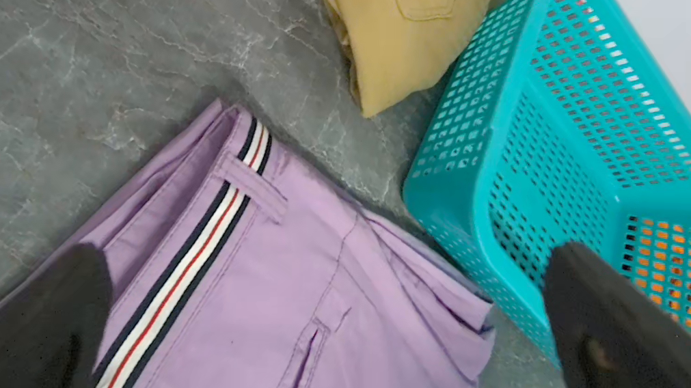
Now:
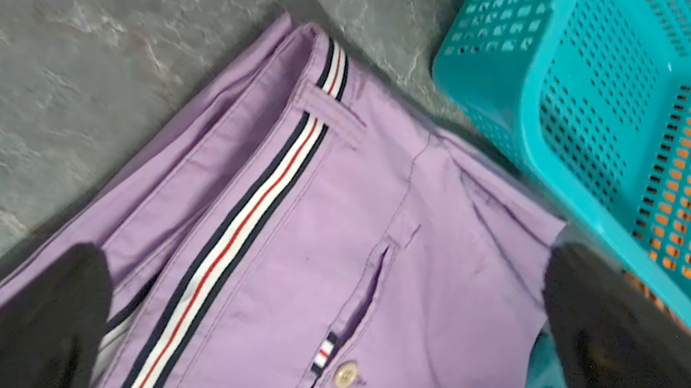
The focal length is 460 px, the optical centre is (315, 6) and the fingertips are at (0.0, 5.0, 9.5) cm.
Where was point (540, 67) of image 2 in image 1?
[485, 180]
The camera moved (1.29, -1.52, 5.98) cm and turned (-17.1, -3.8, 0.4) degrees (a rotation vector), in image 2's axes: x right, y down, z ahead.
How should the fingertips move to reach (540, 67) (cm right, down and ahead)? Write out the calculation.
Same point in image 1: (485, 180)
Lens distortion: small, but non-square pixels can throw off triangulation
Estimated depth ≈ 21.0 cm
Right of the camera ≈ 10.3 cm
Down from the camera ≈ 2.6 cm
From the fingertips = (right, down, depth) - fingertips = (10.3, 2.6, 21.0) - (0.0, 5.0, 9.5) = (10.3, -2.4, 11.5) cm
Would closing now pinch that exact spot? no
